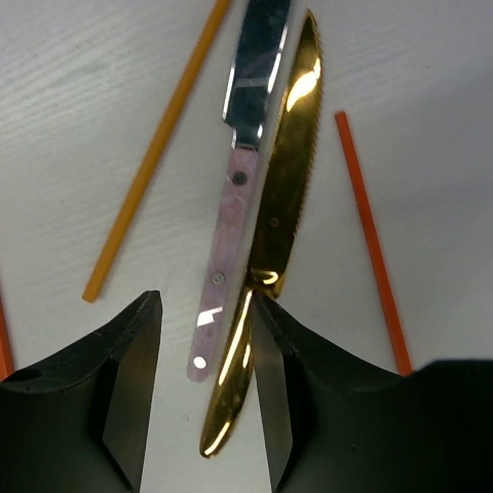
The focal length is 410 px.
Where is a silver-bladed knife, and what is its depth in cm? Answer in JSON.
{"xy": [254, 71], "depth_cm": 15.7}
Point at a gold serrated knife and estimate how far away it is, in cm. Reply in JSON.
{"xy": [293, 154], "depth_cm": 16.5}
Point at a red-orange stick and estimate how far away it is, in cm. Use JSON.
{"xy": [393, 324], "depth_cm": 18.5}
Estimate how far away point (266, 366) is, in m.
0.104
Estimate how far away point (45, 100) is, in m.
0.170
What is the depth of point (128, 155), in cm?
17.4
